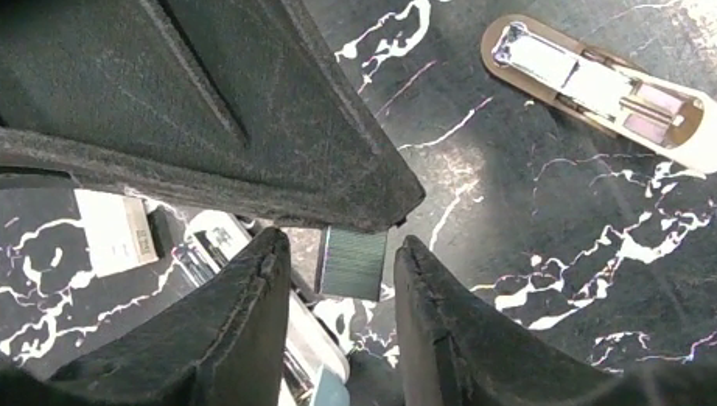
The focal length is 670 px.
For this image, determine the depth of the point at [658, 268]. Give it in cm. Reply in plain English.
Looking through the camera, the point at [658, 268] is about 27.3 centimetres away.

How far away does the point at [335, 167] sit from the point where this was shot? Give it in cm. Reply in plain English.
The point at [335, 167] appears at a camera distance of 12.6 centimetres.

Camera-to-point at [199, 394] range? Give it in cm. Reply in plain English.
Measured from the camera, the point at [199, 394] is 6.6 centimetres away.

